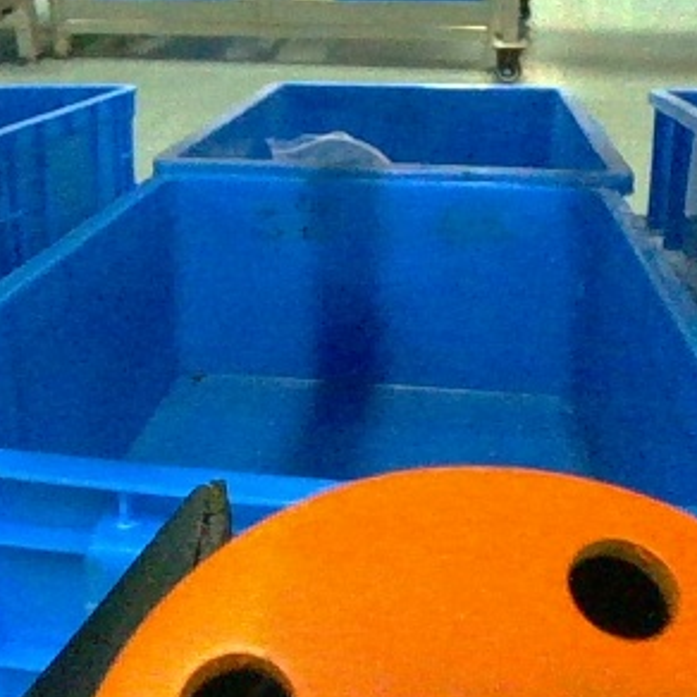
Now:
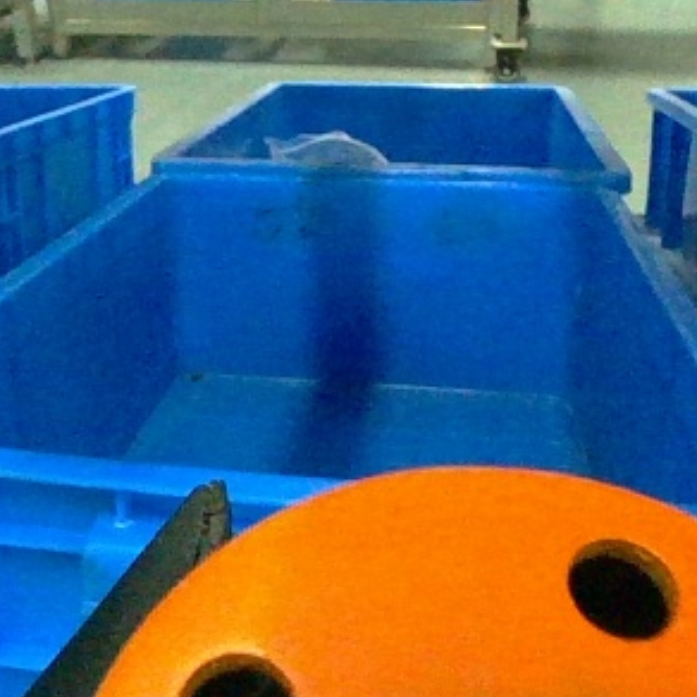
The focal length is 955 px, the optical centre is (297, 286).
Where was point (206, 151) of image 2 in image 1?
[208, 151]
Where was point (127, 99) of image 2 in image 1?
[128, 98]
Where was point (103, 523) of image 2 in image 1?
[106, 524]
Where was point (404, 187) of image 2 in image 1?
[406, 187]
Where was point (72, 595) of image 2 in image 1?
[75, 596]
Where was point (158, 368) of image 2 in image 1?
[160, 369]
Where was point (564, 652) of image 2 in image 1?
on the gripper
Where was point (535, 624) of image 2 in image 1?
on the gripper
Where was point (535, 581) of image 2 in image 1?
on the gripper
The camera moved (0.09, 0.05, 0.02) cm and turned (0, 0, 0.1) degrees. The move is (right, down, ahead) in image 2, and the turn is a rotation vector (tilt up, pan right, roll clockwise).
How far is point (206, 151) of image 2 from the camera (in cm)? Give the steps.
In image 1: (208, 151)
Lens distortion: small
Corrected for the turn = (208, 151) rotated by (0, 0, -0.1) degrees = (208, 151)
Shift in x = 208 − 206 = 2 px, too small to triangulate
Depth by eye ≈ 80.5 cm
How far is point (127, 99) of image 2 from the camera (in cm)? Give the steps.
In image 1: (128, 98)
Lens distortion: small
Corrected for the turn = (128, 98) rotated by (0, 0, -0.1) degrees = (128, 98)
Shift in x = 128 − 127 = 1 px, too small to triangulate
Depth by eye ≈ 113.2 cm
